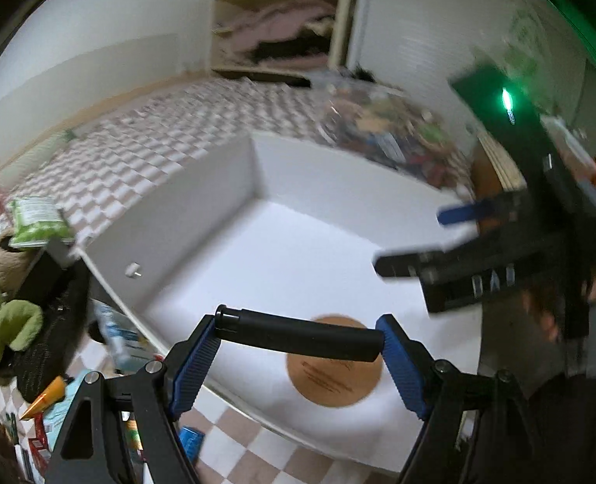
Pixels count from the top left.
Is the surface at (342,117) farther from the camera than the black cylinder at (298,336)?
Yes

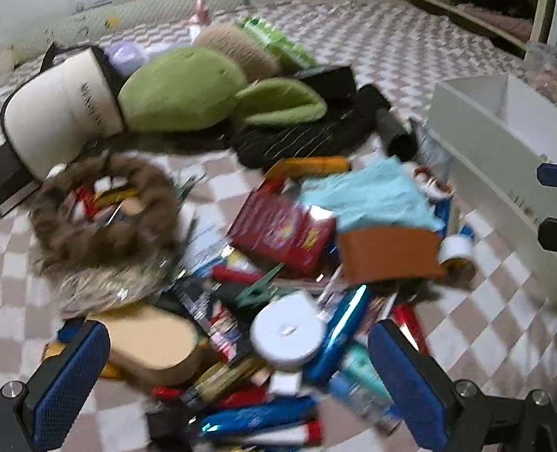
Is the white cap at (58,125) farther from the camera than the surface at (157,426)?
Yes

